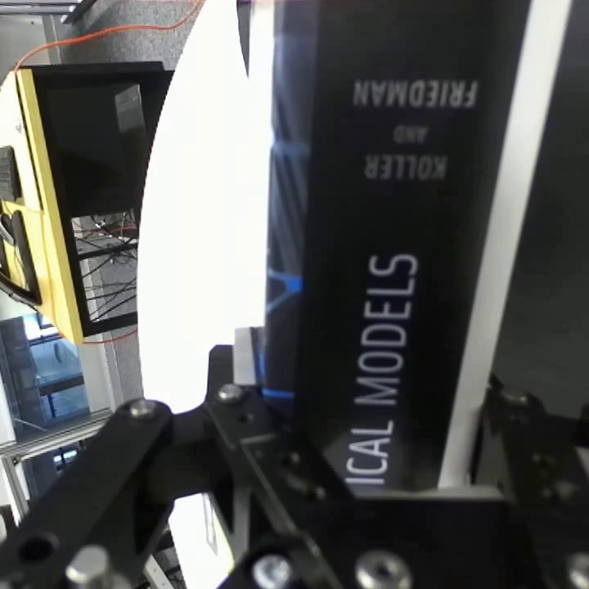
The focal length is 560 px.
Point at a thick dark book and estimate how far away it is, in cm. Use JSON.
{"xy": [393, 68], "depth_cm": 9.4}
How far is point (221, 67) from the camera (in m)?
0.45
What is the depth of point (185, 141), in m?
0.54
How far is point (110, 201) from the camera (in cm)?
209.6
